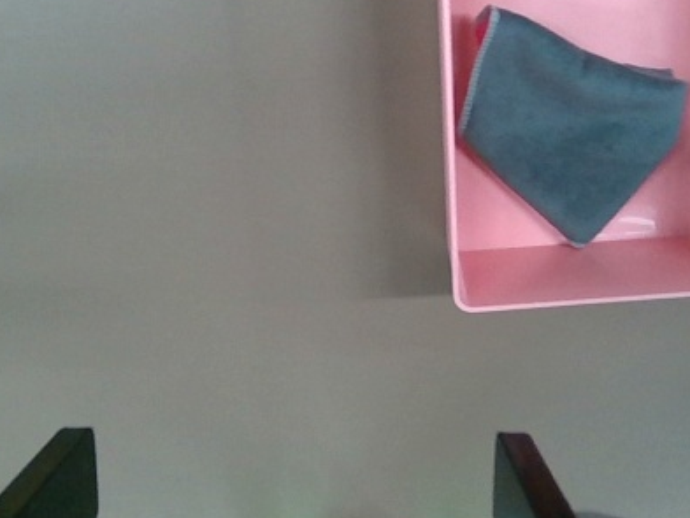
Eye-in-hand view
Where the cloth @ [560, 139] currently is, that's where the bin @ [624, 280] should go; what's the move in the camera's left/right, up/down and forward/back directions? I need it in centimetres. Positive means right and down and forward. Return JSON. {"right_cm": -4.3, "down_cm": -11.3, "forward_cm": 2.4}
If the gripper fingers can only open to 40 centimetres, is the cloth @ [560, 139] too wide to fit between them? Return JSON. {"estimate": false}
